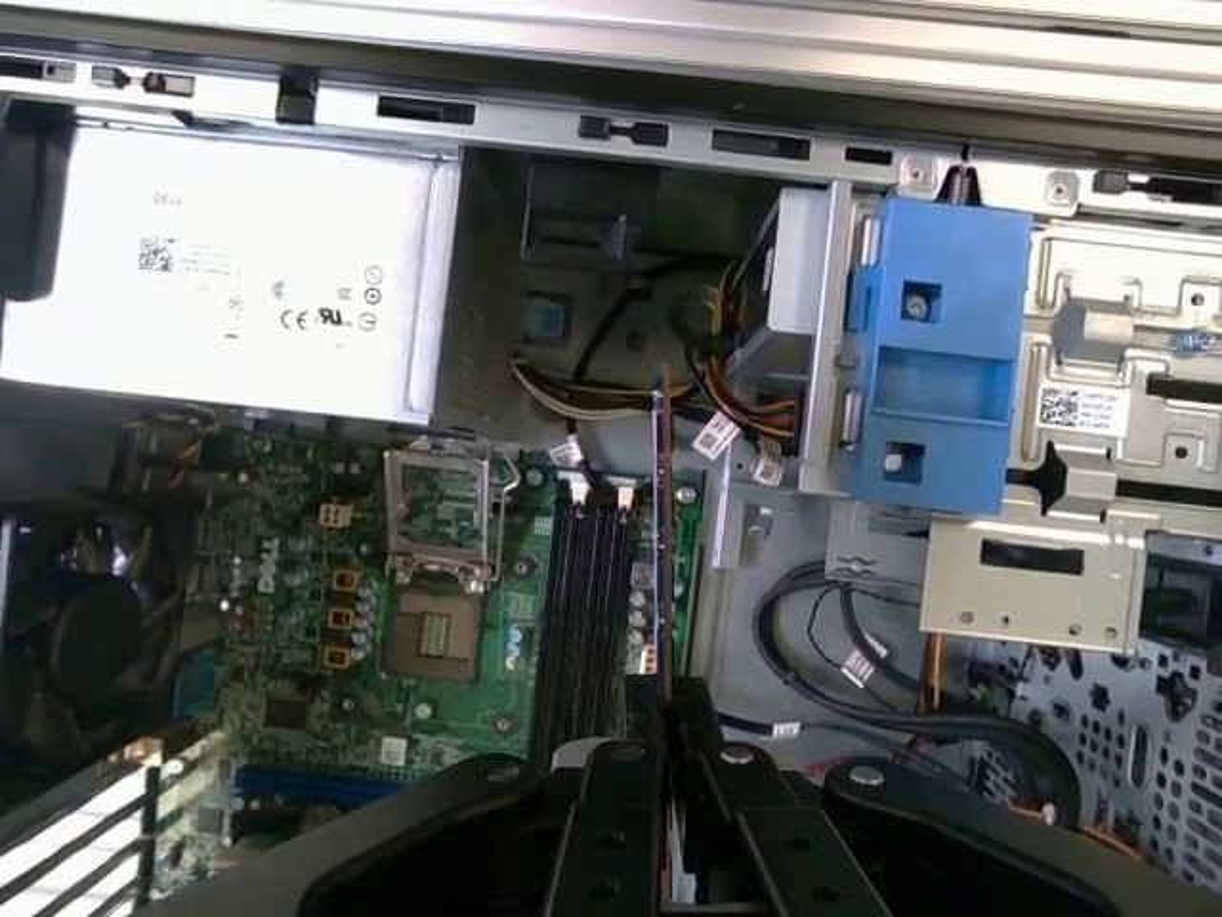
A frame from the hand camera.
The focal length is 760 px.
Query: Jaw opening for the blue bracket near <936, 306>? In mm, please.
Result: Probably around 42 millimeters.
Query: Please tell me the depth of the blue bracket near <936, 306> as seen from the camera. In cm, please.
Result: Roughly 20.2 centimeters from the viewpoint.
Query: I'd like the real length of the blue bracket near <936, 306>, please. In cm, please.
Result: around 8.0 centimeters
